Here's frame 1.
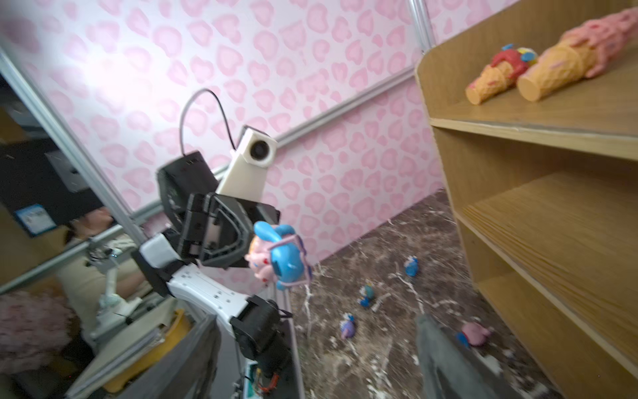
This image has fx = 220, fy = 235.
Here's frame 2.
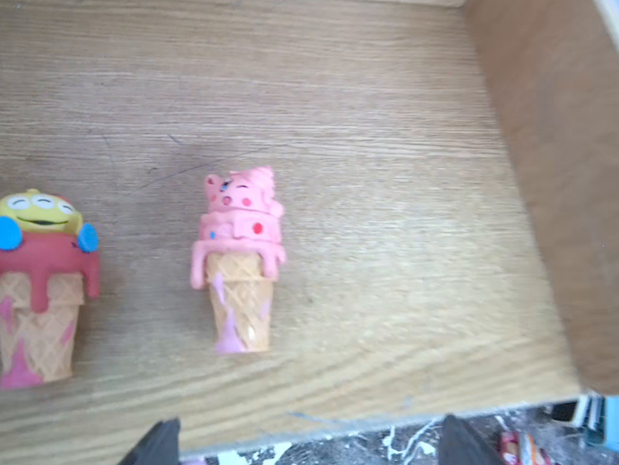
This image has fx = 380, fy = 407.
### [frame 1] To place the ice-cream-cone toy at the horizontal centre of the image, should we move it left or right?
Left

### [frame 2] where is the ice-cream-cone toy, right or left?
Left

